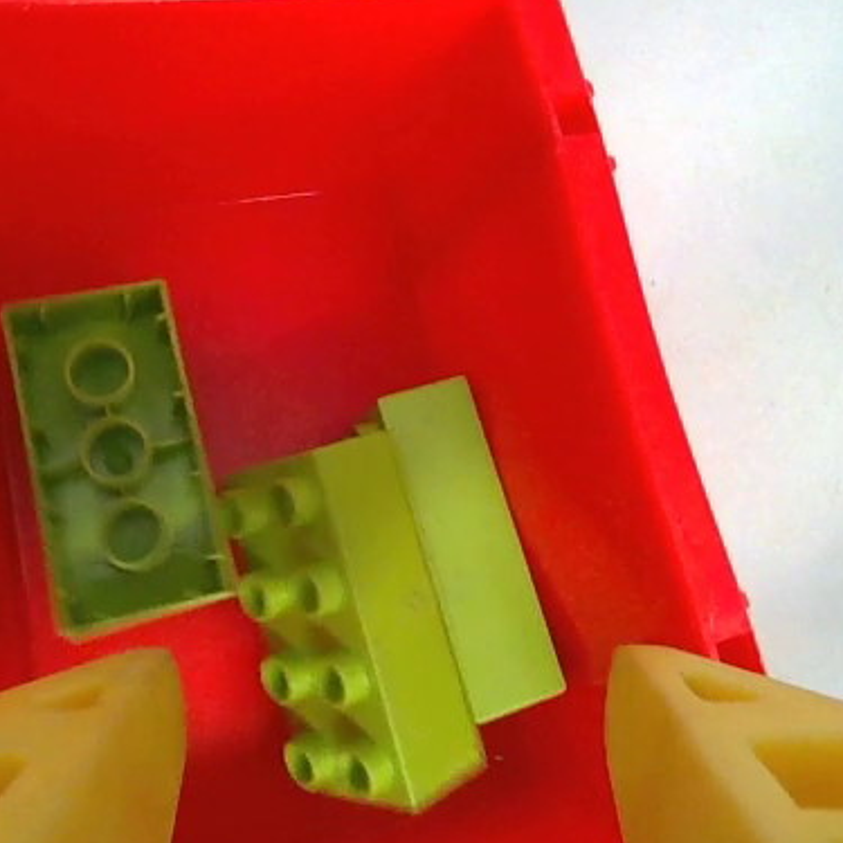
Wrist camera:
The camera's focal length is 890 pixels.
> In the gripper frame, what is the left/right and up/down move toward the red tray at pixel (345, 142)?
[A] left: 1.0 cm, then up: 3.3 cm
[B] left: 1.0 cm, then down: 3.3 cm
[A]
> In this picture, the lime green plastic brick at pixel (111, 428) is left of the gripper or right?
[A] left
[B] right
[A]
> How far does the hand need to go straight ahead to be even with the red tray at pixel (345, 142)?
[A] 12.2 cm
[B] 7.3 cm
[A]
> After going 3 cm forward, am I still short of the lime green plastic brick at pixel (111, 428)?
[A] No
[B] Yes
[B]
